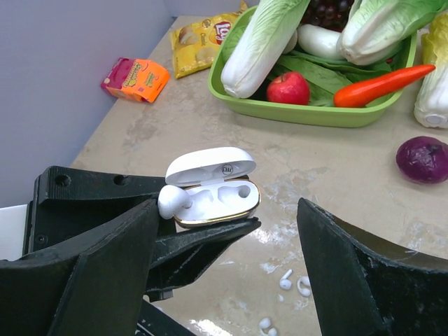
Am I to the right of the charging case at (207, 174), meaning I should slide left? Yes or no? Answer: Yes
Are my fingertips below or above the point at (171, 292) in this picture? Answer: Above
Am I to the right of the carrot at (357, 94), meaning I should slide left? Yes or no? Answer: No
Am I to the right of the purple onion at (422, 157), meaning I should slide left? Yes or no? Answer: No
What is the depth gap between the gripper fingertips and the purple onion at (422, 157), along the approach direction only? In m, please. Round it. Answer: ~0.19 m
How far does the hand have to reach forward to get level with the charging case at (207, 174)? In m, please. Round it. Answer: ~0.02 m
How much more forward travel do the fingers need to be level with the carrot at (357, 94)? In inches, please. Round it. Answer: ~12 in
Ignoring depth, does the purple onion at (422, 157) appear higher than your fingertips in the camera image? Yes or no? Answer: Yes
